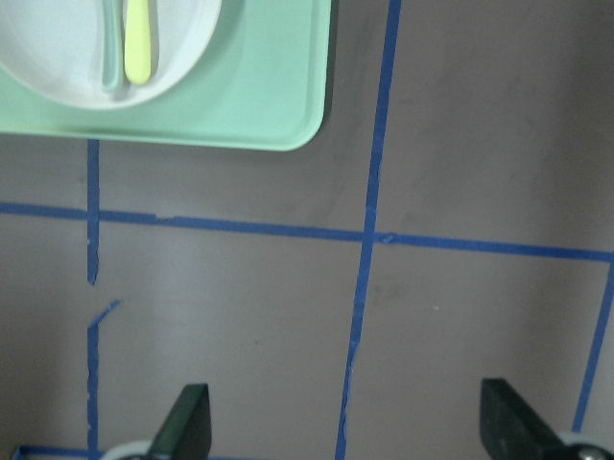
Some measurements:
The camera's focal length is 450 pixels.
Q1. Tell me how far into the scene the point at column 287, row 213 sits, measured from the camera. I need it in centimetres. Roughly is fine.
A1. Roughly 39 centimetres.

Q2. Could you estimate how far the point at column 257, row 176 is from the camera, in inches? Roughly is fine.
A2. It's 15 inches away.

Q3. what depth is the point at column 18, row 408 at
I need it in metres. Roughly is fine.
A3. About 0.42 metres from the camera.

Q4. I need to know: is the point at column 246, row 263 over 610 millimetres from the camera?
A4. no

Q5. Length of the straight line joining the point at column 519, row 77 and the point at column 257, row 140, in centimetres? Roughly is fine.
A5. About 23 centimetres, straight-line.

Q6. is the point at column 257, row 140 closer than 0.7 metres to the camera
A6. yes

